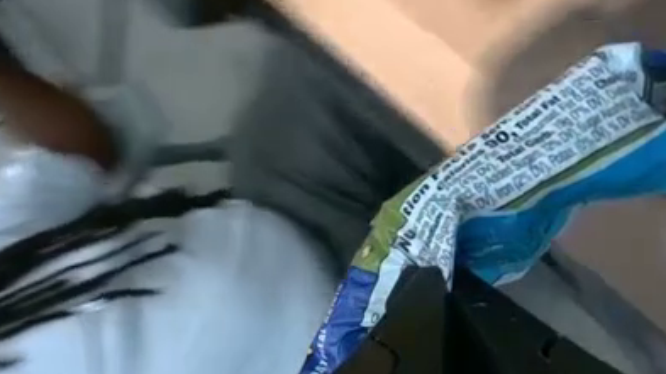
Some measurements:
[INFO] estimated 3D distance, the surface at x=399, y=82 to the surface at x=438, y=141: 4 centimeters.
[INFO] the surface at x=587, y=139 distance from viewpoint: 9 centimeters.
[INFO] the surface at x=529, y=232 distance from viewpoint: 10 centimeters.
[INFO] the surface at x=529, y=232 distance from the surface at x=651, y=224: 16 centimeters.
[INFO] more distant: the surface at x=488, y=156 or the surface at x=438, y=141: The surface at x=438, y=141.
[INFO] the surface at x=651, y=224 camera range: 22 centimeters.
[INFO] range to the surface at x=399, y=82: 29 centimeters.
